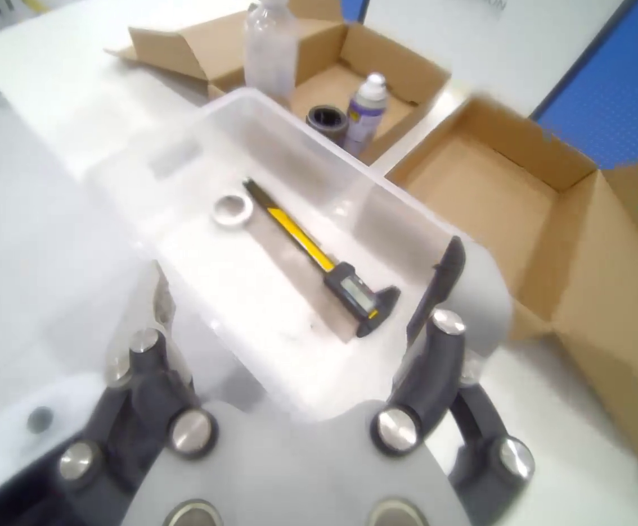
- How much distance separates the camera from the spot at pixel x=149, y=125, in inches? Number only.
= 14.3
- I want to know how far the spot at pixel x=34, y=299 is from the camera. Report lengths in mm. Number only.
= 247
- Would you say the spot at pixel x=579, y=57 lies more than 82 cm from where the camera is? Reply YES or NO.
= YES
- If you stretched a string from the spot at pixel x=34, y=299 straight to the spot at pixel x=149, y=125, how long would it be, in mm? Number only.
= 270
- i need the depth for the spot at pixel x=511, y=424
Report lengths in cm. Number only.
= 27.5
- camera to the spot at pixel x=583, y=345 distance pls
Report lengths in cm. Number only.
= 23.8
